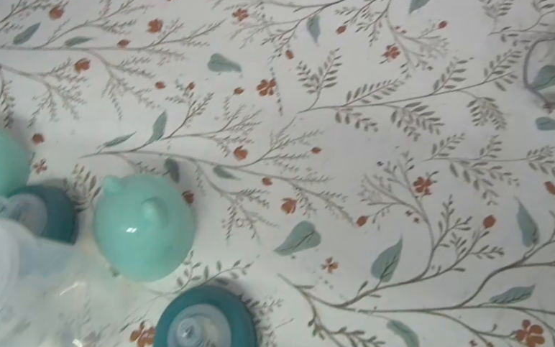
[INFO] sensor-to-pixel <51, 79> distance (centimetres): 43
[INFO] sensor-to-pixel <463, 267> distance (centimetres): 34
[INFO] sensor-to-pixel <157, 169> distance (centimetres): 38
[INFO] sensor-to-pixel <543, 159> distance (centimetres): 36
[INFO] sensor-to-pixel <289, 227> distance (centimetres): 35
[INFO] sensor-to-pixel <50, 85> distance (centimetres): 42
